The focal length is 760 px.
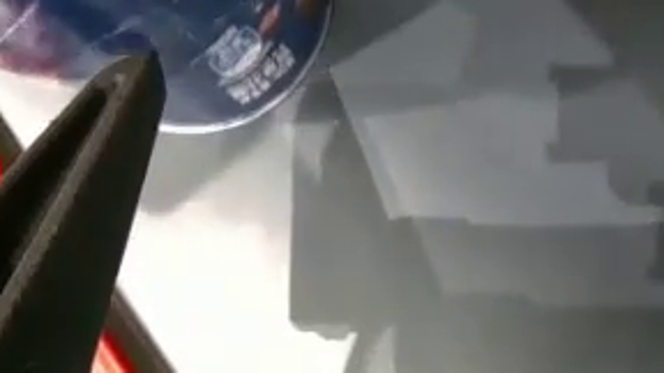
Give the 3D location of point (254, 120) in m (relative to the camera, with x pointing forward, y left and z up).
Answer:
(0.204, 0.020, 0.018)

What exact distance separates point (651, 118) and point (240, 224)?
0.112 m

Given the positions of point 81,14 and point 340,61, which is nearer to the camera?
point 81,14

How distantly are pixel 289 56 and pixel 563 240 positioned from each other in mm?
84

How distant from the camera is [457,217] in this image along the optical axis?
0.638 feet

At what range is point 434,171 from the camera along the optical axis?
0.644ft

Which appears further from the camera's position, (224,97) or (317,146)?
(317,146)

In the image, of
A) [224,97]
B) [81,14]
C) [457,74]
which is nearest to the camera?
[81,14]

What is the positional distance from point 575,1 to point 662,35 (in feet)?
0.083

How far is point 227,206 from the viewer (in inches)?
7.99

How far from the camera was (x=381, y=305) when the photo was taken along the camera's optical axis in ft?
0.637

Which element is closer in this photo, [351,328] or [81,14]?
[81,14]

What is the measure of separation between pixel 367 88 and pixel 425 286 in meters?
0.054

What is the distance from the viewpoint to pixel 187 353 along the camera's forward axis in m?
0.200

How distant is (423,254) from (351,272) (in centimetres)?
1.9

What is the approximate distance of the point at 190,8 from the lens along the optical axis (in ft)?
0.416

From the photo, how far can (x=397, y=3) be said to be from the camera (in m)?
0.203

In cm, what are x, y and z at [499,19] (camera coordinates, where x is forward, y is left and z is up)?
(19.9, -4.6, 4.6)

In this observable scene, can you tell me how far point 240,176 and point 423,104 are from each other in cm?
5.2

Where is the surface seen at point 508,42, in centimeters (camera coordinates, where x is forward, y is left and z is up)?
(19.8, -4.8, 3.9)

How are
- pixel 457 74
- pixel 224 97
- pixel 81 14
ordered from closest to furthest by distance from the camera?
pixel 81 14 → pixel 224 97 → pixel 457 74

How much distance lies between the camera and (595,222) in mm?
190

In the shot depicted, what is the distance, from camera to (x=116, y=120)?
10.6 centimetres
